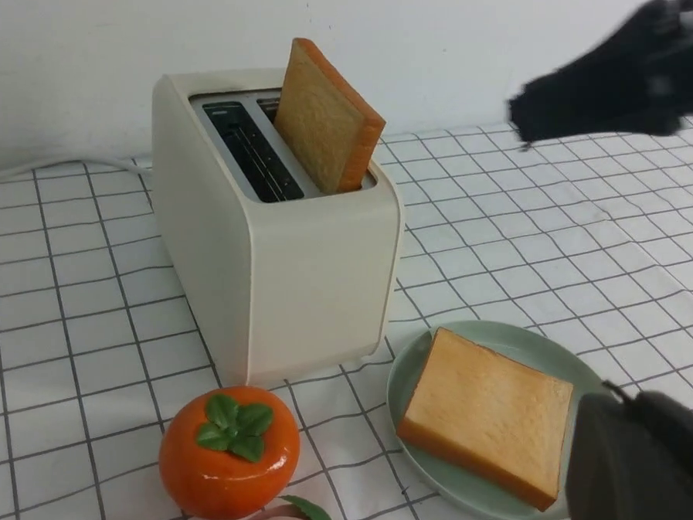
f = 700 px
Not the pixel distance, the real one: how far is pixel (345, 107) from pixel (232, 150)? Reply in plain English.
I'd say 0.111 m.
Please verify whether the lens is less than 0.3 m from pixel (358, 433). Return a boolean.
False
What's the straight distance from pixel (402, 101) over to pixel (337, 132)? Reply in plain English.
I'd say 0.415 m.
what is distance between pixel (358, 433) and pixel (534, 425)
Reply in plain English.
They're about 0.124 m apart.
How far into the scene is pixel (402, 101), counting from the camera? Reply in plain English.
Roughly 0.833 m from the viewpoint.
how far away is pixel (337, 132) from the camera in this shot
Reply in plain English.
0.439 m from the camera.
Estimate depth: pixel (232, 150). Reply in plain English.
The depth is 0.504 m.
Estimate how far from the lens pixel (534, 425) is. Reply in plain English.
About 0.482 m.
